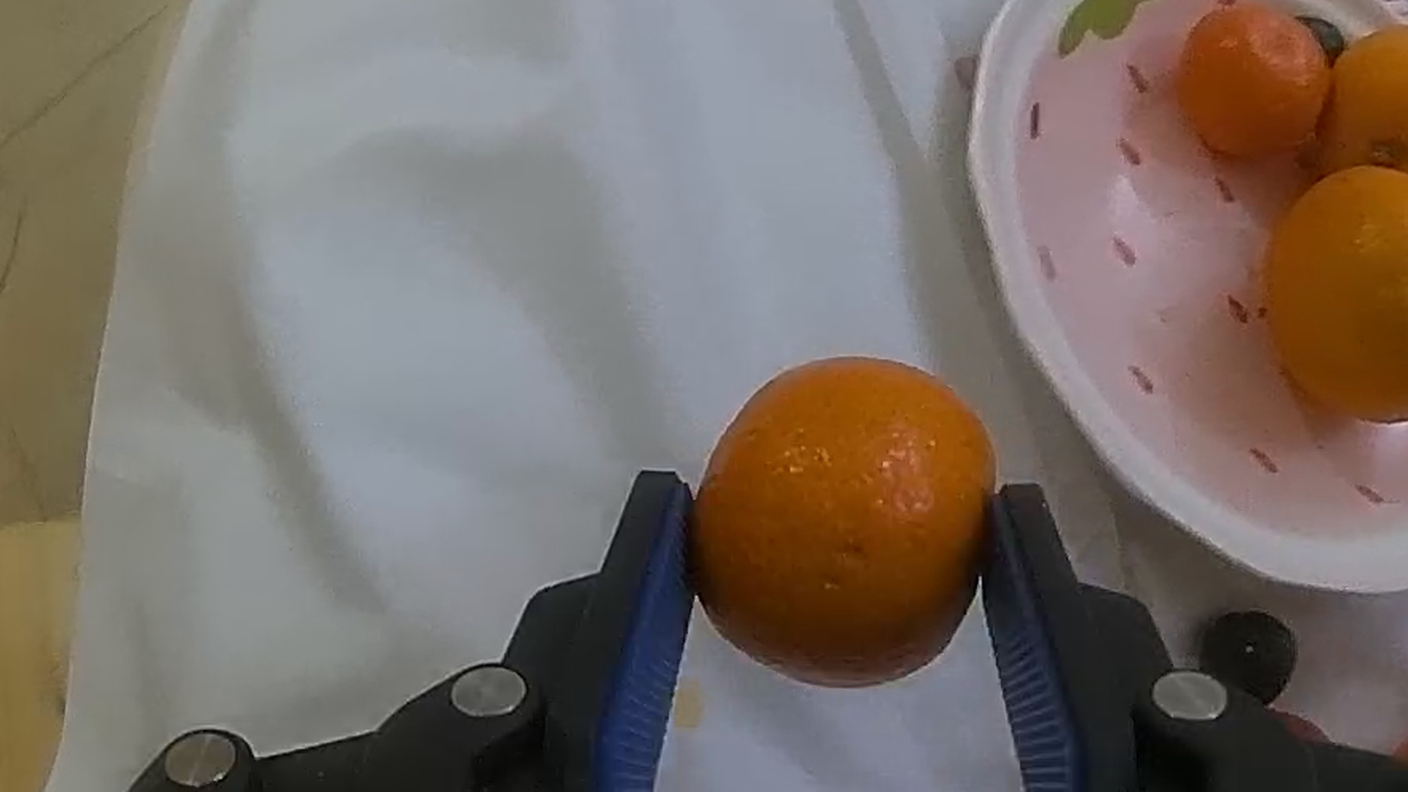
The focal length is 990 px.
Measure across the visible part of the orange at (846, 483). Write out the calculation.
Real size: about 4.1 cm
Edges: (805, 683), (873, 357)
Apparent size = sqrt((873 - 805)^2 + (683 - 357)^2) = 333 px
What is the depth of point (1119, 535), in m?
0.21
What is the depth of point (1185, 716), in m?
0.07
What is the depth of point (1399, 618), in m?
0.22
